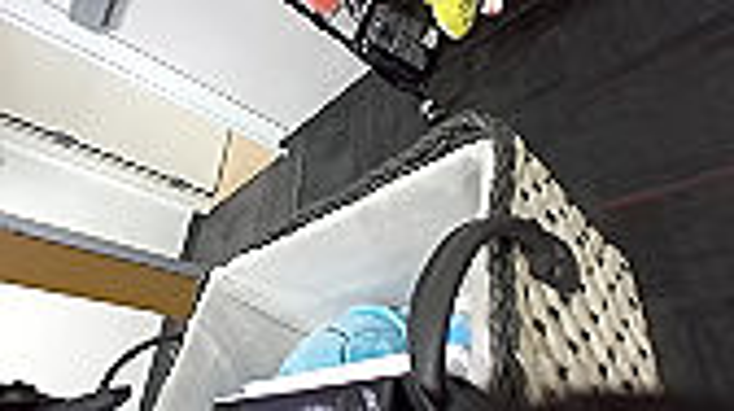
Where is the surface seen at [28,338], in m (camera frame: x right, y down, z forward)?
(-2.121, 0.842, 2.451)

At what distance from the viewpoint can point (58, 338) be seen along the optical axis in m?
2.550

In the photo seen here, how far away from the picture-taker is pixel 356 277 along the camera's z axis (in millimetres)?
391

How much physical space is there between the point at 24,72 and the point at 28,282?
80.34 inches

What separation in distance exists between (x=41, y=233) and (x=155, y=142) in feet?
6.261

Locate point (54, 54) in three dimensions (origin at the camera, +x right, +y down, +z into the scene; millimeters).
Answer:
(-2090, -1068, 2627)

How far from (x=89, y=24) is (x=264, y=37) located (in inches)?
28.91

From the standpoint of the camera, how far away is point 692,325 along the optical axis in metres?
0.720

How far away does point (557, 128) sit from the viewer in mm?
1078

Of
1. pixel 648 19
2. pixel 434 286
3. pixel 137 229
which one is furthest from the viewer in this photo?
pixel 137 229

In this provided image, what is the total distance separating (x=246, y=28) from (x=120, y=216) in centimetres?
201.0

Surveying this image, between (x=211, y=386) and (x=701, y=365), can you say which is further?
(x=701, y=365)

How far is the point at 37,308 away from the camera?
2508 mm

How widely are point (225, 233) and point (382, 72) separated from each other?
204.5 centimetres

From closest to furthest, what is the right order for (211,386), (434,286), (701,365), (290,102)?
(434,286) → (211,386) → (701,365) → (290,102)

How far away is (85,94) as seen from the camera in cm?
273.9

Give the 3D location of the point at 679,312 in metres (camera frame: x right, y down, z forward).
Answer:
(0.633, 0.203, 0.742)

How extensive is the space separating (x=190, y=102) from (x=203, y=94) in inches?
4.48

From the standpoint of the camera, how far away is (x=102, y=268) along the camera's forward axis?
4.586 ft

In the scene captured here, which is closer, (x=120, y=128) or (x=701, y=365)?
(x=701, y=365)

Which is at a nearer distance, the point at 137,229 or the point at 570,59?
the point at 570,59

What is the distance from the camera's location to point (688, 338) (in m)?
0.719

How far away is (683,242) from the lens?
0.772 meters
